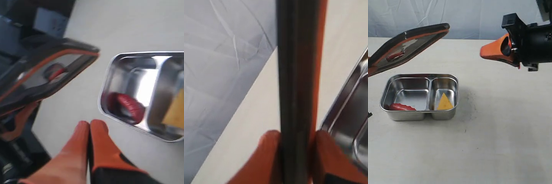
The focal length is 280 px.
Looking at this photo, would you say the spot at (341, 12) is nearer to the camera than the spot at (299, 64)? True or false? False
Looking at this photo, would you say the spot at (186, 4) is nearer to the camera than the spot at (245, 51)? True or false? True
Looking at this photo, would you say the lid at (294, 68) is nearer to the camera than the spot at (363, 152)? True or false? True
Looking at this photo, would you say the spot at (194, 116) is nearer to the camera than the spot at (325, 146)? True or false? False
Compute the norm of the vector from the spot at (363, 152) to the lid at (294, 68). About 0.313 meters
